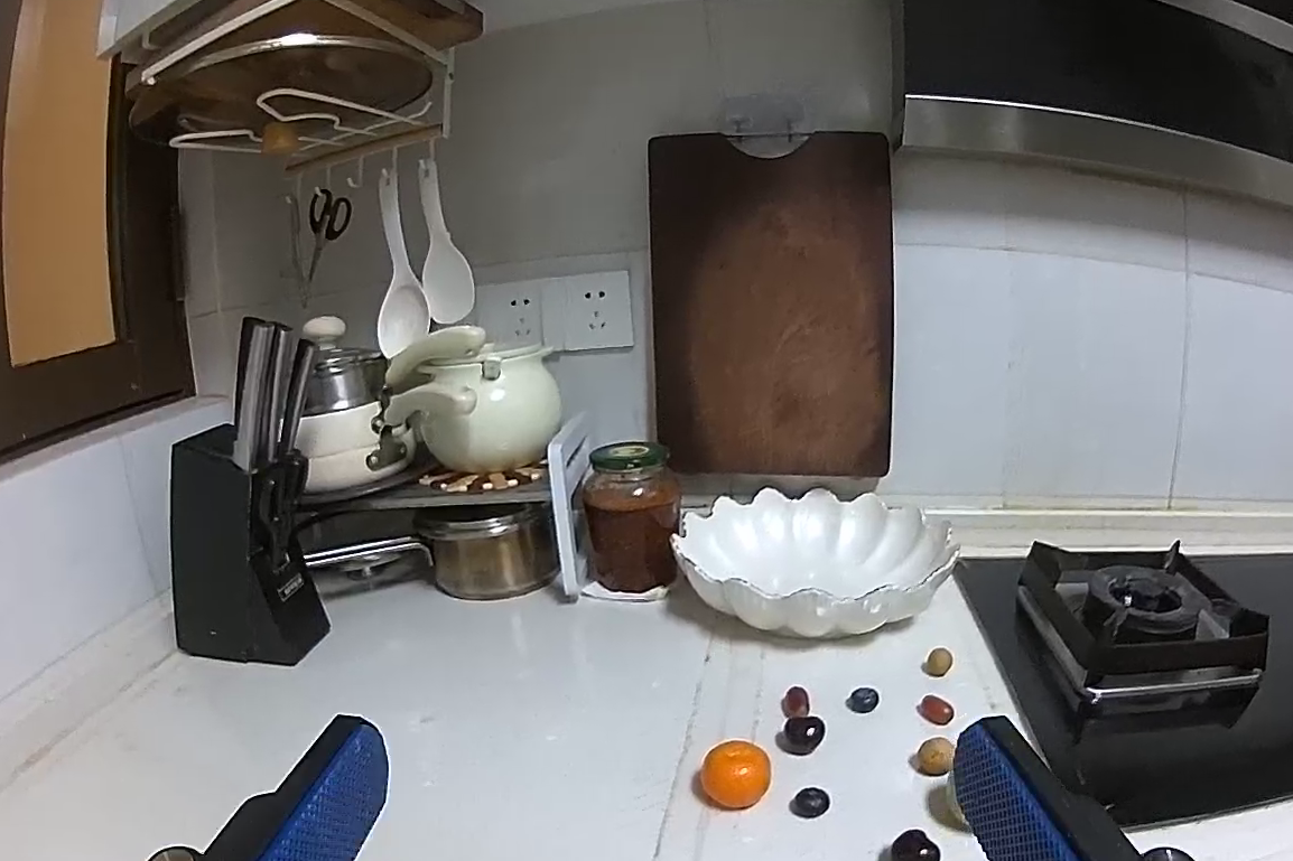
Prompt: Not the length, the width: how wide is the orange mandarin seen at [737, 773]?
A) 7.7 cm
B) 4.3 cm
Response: B)

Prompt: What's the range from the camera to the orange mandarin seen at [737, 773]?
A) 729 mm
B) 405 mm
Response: B)

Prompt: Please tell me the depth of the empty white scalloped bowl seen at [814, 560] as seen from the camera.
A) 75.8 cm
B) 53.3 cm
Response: A)

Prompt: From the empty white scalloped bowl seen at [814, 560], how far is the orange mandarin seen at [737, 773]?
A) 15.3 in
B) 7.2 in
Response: A)

